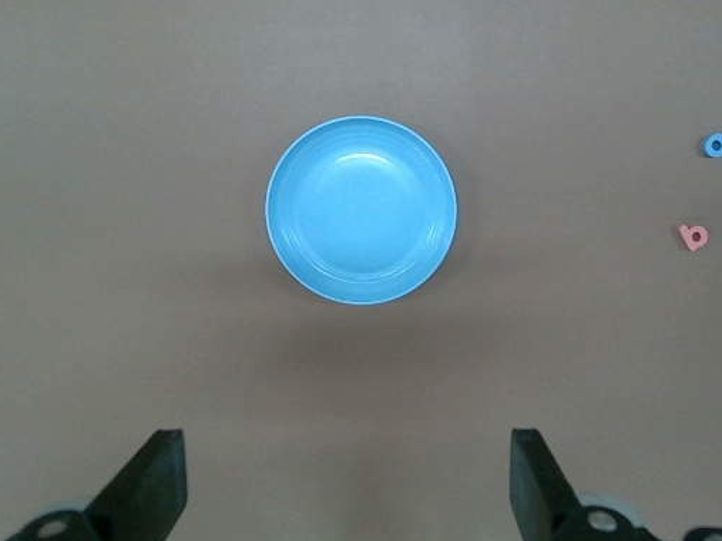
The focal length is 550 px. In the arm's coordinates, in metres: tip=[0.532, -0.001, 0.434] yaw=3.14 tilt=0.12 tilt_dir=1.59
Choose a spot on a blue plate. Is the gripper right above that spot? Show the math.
Blue plate: at (359, 194)
Where the gripper would land: (373, 207)
Gap right in the image ≈ -0.014 m
Gap up in the image ≈ 0.015 m
Image right, in the arm's axes = (cos(yaw), sin(yaw)) = (cos(3.14), sin(3.14)) = (-1.000, 0.002)
Image up, in the arm's axes = (-sin(yaw), cos(yaw)) = (-0.002, -1.000)
Move = gap right × image right + gap up × image up = -0.014 × (-1.000, 0.002) + 0.015 × (-0.002, -1.000) = (0.014, -0.015) m
Goal = tip + move = (0.532, -0.001) + (0.014, -0.015) = (0.546, -0.016) m
Length of the move = √(0.014² + (-0.015)²) = 0.021 m
Lined up (within 0.02 m)? 0.021 ≥ 0.02, so no
